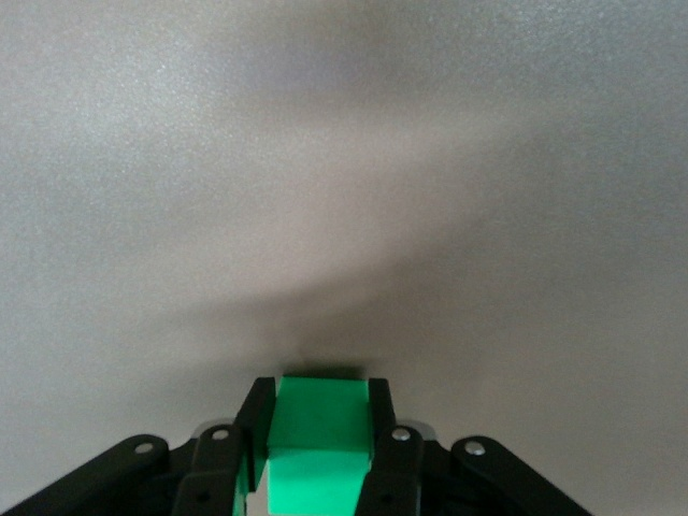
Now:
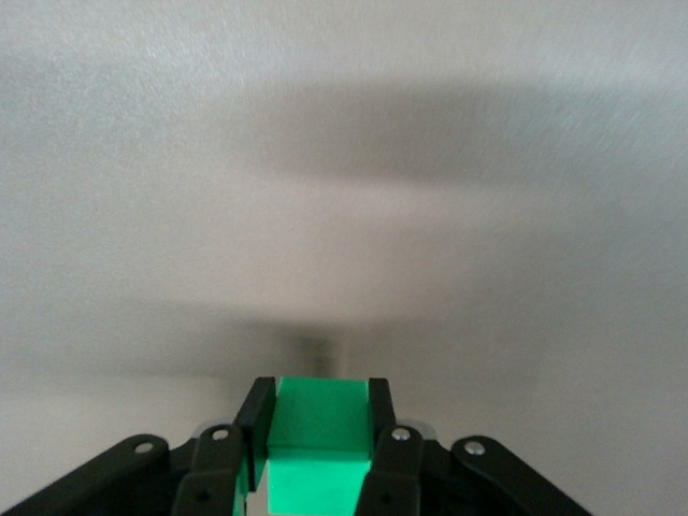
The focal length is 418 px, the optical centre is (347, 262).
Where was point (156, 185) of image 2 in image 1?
[71, 188]
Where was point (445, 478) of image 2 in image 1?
on the gripper
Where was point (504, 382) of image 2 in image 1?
[539, 290]
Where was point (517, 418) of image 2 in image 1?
[569, 329]
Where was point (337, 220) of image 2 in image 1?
[273, 161]
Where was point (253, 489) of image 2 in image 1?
on the gripper
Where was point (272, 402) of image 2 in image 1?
on the gripper
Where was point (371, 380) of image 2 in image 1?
on the gripper
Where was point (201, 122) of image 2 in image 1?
[85, 100]
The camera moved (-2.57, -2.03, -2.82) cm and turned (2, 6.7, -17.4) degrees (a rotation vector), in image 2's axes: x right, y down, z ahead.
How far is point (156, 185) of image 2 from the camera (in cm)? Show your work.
In image 1: (71, 188)
Lens distortion: small
With the camera's turn undone = (71, 188) rotated by (-2, -6.7, 17.4) degrees = (35, 104)
Disparity in x = 35 - 156 = -121 px
Pixels from centre = 35 - 347 = -312 px
Depth = (focal length · move right - pixels from centre · move ahead) / disparity = (418 · (-2.57) - (-312) · (-2.82)) / (-121) = (-1074.26 - 879.84) / (-121) = -1954.1 / (-121) = 16.1 cm
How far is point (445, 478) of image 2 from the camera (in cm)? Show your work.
In image 1: it moves with the camera, so can't triangulate
Depth by eye ≈ 10.6 cm
